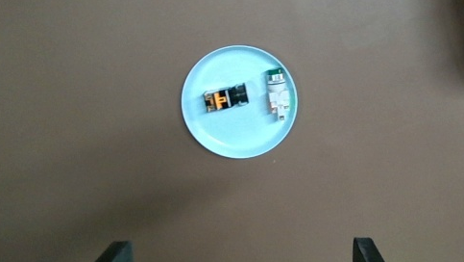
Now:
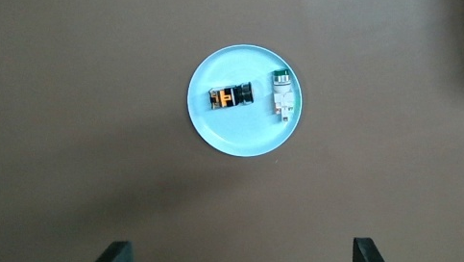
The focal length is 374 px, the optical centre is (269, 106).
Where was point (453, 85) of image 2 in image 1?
[445, 74]
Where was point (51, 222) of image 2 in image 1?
[47, 239]
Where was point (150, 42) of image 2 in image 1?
[140, 48]
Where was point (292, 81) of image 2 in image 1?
[286, 79]
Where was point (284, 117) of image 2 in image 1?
[281, 116]
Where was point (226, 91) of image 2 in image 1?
[220, 93]
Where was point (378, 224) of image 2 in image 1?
[378, 217]
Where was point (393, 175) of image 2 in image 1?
[391, 167]
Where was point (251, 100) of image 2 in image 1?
[246, 101]
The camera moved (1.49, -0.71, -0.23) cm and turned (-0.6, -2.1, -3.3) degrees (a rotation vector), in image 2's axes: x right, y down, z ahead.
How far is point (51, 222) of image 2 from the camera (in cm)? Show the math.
Same point in image 1: (47, 239)
Lens distortion: small
With the camera's turn undone = (47, 239) rotated by (0.6, 2.1, 3.3) degrees = (59, 220)
Parallax in x = 59 - 51 = 8 px, too small to triangulate
Estimated depth ~ 66.5 cm
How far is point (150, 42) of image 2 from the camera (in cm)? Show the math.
Same point in image 1: (140, 48)
Lens distortion: small
With the camera's turn undone = (140, 48) rotated by (0.6, 2.1, 3.3) degrees = (159, 38)
Parallax in x = 159 - 150 = 9 px, too small to triangulate
Estimated depth ~ 59.2 cm
